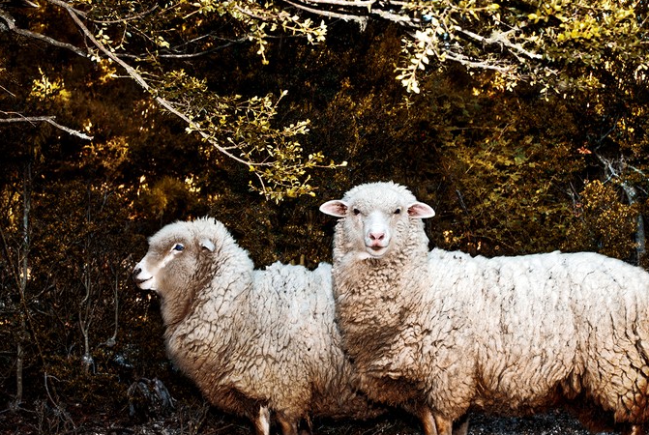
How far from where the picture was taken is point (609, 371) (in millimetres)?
4959

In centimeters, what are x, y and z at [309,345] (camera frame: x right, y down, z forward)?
(-11, 95, 577)

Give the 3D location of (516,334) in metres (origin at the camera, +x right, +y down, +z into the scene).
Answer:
(1.27, 0.78, 5.14)

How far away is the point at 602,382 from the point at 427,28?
2.50m

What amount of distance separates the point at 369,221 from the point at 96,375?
2.89 m

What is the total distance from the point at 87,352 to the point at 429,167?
4.58 m

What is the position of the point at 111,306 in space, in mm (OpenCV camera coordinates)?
(-1964, 827, 7192)

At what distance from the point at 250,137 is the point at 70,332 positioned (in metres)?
3.06

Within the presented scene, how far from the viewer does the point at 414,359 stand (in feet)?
17.3

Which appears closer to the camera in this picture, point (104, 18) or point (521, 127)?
point (104, 18)

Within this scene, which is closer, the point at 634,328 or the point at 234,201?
the point at 634,328

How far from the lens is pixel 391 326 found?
534cm

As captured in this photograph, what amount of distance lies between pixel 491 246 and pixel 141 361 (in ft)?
12.9

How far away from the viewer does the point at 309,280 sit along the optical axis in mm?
6131

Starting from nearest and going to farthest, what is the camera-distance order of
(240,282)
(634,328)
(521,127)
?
(634,328)
(240,282)
(521,127)

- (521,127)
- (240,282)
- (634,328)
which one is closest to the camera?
(634,328)

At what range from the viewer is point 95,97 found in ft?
34.8

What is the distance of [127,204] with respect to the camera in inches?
308

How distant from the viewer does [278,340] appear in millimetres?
5743

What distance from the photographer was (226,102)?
526 cm

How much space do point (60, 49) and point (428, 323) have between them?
8029 mm

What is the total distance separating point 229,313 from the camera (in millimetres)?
5756

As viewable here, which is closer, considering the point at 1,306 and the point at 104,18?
the point at 104,18
